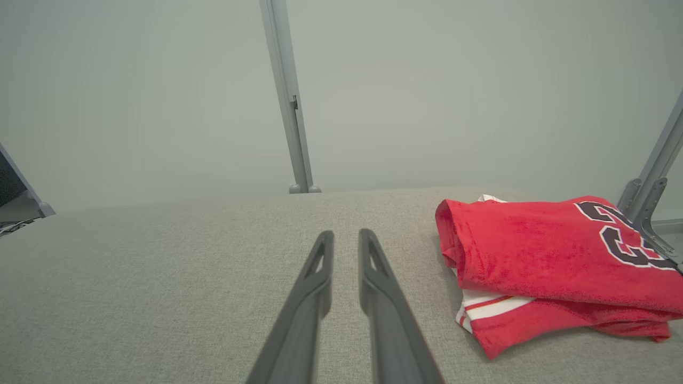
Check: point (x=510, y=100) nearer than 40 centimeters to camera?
nope
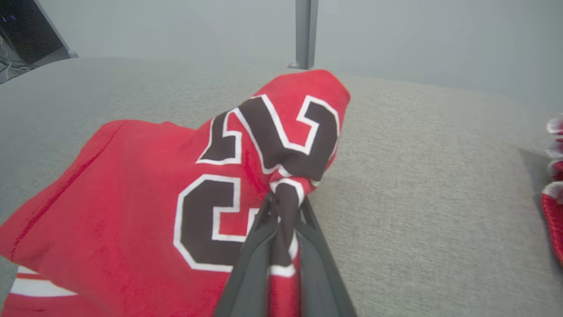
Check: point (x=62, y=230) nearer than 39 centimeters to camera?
yep
